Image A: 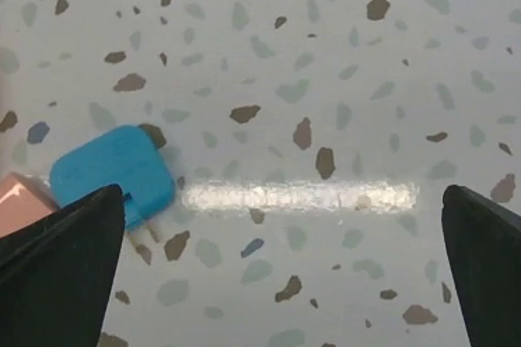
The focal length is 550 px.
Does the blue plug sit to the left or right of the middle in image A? left
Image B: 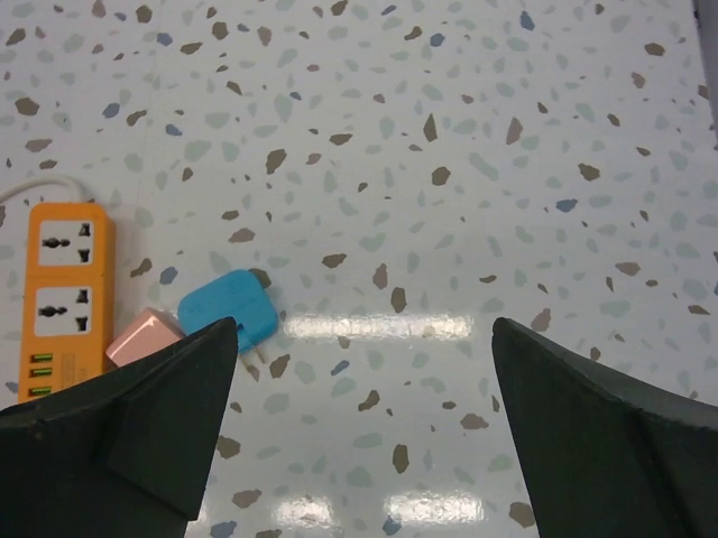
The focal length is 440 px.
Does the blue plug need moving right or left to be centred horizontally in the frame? right
